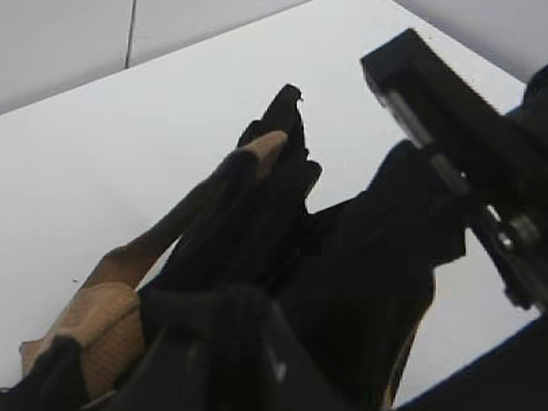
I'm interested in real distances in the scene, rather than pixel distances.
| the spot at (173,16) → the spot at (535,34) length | 50.1 cm. |
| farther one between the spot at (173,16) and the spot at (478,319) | The spot at (173,16). |
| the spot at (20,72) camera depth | 54.9 cm. |
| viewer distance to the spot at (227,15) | 73.6 cm. |
